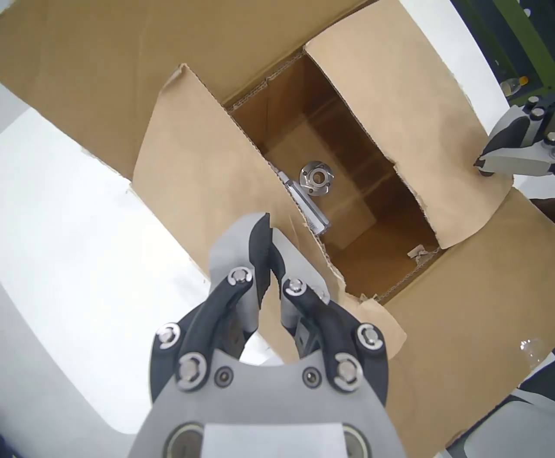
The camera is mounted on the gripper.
Q1. distance from camera to the surface at column 285, row 156 (centimetres)?
A1. 33.8 cm

Q2. Need depth of the surface at column 398, row 153 from the camera. Report lengths in centimetres.
A2. 18.0 cm

Q3. Between the surface at column 195, row 106 and the surface at column 90, row 215, how far is it (centimetres)?
A3. 31.4 cm

Q4. From where this photo was taken, how far away is the surface at column 195, row 106 (centimetres)?
A4. 14.8 cm

Q5. Say the depth of the surface at column 188, row 276. Report lengths in centimetres.
A5. 34.9 cm

